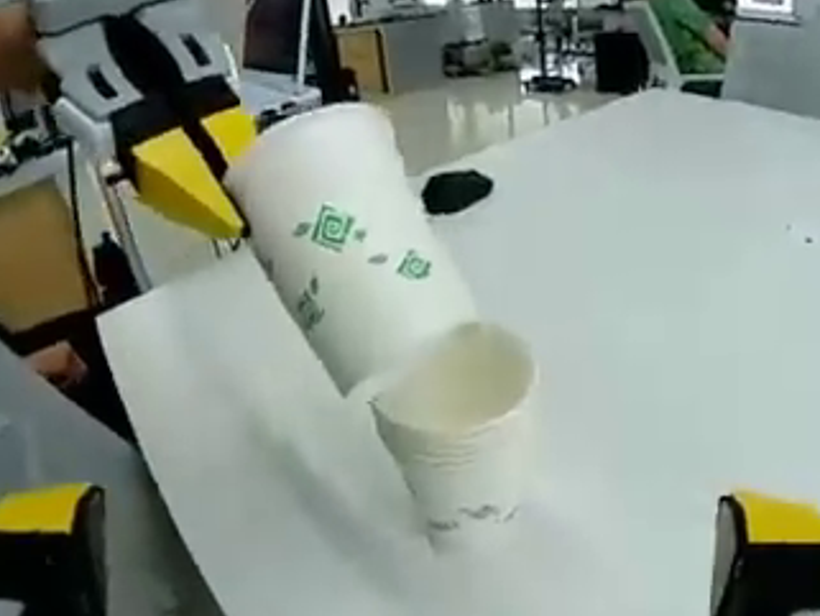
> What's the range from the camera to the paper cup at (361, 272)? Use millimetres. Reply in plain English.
From the lens, the paper cup at (361, 272) is about 166 millimetres away.
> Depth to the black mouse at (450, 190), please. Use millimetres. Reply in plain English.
The black mouse at (450, 190) has a depth from the camera of 649 millimetres.
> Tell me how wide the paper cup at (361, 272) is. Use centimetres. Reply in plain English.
The paper cup at (361, 272) measures 5.6 centimetres across.
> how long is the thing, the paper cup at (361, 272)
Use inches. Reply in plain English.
In the real world, the longest dimension of the paper cup at (361, 272) is about 3.4 inches.
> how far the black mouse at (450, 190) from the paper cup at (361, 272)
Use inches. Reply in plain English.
The vector from the black mouse at (450, 190) to the paper cup at (361, 272) has a length of 19.4 inches.
